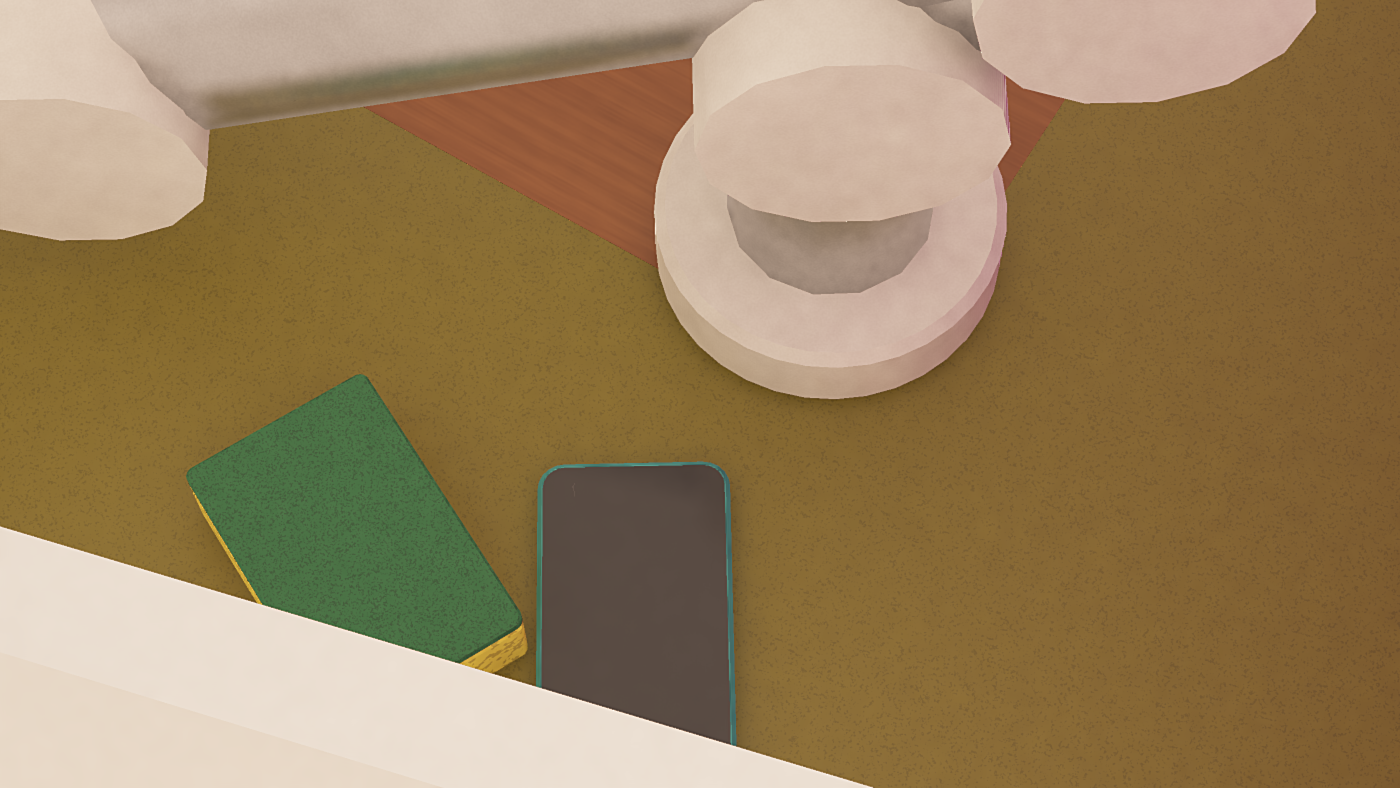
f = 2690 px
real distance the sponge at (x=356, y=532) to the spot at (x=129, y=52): 18 cm
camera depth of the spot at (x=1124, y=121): 104 cm
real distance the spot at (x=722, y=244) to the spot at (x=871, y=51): 19 cm
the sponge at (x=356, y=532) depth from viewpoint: 94 cm
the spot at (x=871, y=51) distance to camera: 80 cm
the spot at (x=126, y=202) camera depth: 94 cm
